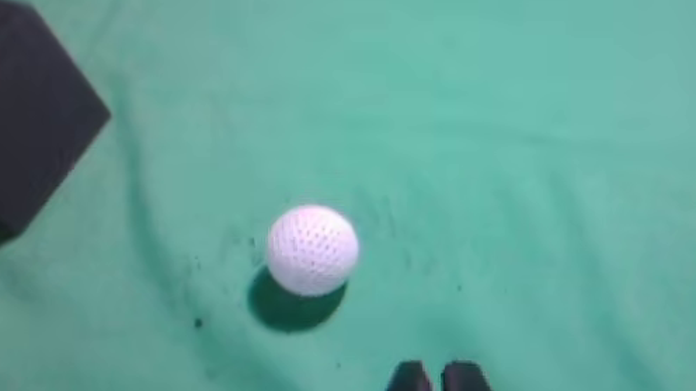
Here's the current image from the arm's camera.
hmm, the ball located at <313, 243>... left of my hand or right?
Left
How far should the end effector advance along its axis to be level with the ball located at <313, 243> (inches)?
6.0 inches
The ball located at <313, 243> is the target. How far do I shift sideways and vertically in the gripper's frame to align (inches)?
Left 1.8 inches, down 2.2 inches
